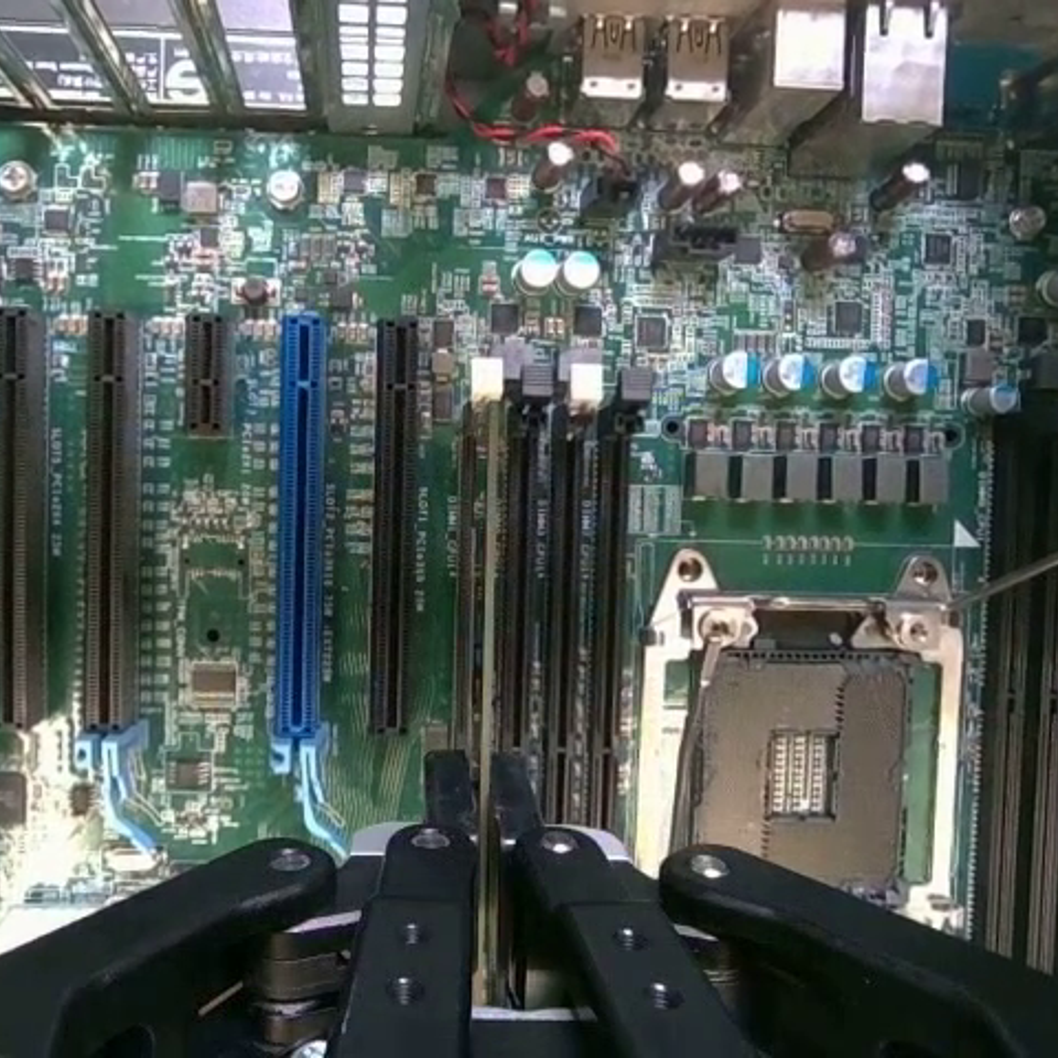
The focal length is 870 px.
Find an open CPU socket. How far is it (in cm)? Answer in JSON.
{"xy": [799, 752], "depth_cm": 19.9}
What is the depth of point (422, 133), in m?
0.19
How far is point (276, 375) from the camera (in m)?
0.19
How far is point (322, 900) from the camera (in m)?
0.10
